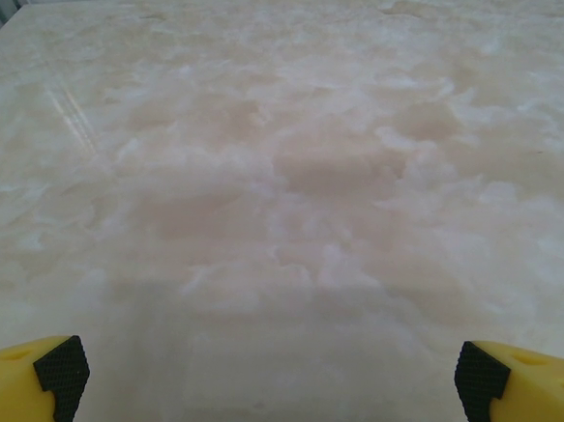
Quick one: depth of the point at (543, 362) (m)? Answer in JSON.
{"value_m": 0.078}
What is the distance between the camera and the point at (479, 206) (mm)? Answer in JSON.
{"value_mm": 188}
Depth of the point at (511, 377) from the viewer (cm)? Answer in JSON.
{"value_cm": 7.5}
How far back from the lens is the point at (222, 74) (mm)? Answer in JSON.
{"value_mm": 273}
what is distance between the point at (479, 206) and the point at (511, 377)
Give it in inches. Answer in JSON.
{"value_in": 5.1}
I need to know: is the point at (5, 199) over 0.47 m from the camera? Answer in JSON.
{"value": false}
